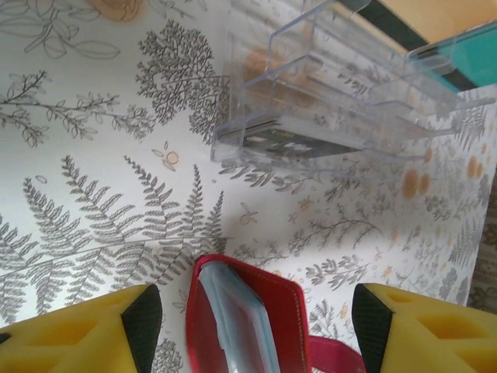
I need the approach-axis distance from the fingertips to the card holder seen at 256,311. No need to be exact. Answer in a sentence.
It's 46 millimeters.
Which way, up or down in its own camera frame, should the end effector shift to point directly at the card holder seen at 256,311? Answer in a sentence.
Camera frame says down.
